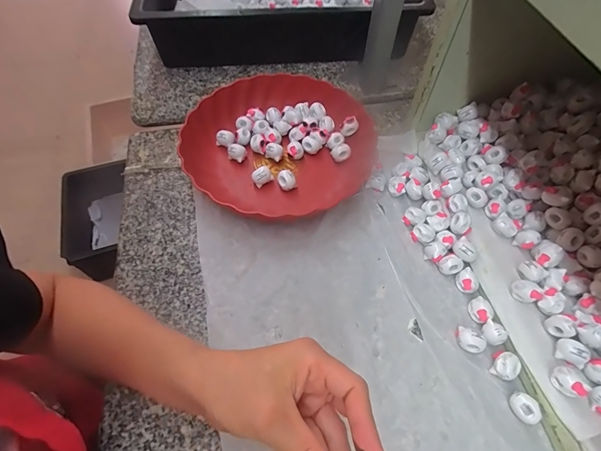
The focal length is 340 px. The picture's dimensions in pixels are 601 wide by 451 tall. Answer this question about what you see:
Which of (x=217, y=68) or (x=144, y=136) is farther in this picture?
(x=217, y=68)

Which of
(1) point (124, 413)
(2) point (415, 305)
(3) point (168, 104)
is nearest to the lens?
(1) point (124, 413)

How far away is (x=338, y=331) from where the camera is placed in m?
0.35

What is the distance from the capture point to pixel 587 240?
359 millimetres

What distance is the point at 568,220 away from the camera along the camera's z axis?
1.201 ft

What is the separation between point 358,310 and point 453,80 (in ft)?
1.02

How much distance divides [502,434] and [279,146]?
399mm

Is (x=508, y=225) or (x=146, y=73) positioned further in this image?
(x=146, y=73)

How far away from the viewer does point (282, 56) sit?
1.918ft

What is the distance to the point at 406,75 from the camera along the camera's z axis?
1.866 ft

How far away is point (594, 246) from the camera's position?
0.35 meters

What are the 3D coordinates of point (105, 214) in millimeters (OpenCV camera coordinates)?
(-753, -41, 1297)

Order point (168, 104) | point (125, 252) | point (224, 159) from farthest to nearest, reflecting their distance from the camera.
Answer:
point (168, 104), point (224, 159), point (125, 252)

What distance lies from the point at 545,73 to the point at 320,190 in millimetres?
328

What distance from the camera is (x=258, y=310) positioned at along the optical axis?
35.9cm

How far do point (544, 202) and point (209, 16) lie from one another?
1.701ft

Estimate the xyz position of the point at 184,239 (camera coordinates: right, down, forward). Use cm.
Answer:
(-14.1, 1.7, 40.8)

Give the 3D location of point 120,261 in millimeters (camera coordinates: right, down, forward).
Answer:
(-209, 41, 391)

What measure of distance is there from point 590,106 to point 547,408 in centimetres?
35.0

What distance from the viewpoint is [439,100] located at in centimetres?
44.5

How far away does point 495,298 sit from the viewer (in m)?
0.36

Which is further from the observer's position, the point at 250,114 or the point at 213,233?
the point at 250,114

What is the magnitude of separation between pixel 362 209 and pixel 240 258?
0.540 feet
